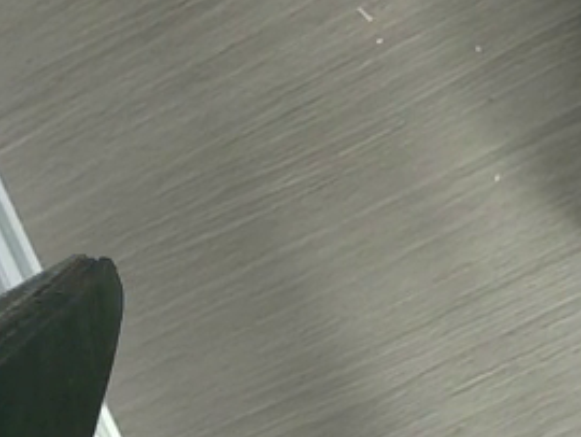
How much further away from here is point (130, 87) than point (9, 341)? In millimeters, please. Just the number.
400
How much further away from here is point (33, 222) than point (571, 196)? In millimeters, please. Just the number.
72
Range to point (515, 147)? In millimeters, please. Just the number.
463
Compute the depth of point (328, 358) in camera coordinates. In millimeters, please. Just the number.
495
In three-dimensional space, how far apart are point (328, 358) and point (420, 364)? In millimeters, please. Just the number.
54
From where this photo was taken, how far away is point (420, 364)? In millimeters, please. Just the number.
484
